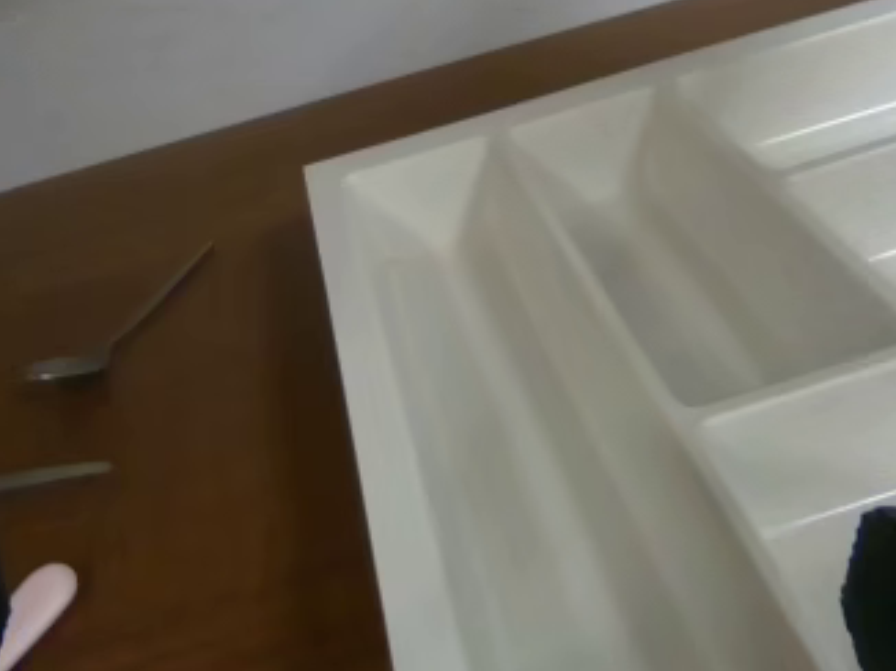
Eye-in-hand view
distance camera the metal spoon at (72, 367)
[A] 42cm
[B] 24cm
A
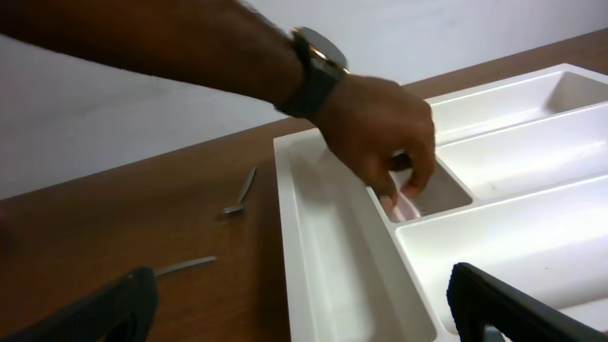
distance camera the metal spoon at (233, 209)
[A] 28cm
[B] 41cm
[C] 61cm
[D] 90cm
B
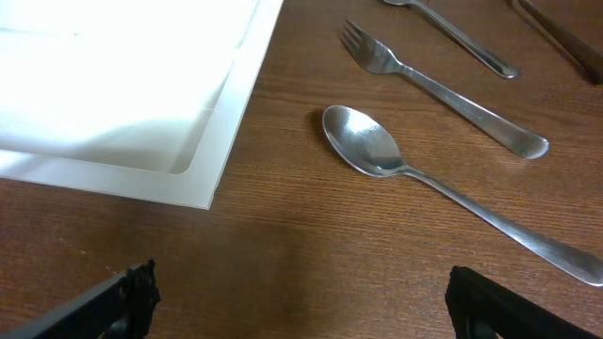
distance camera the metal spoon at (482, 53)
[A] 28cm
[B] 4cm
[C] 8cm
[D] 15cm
A
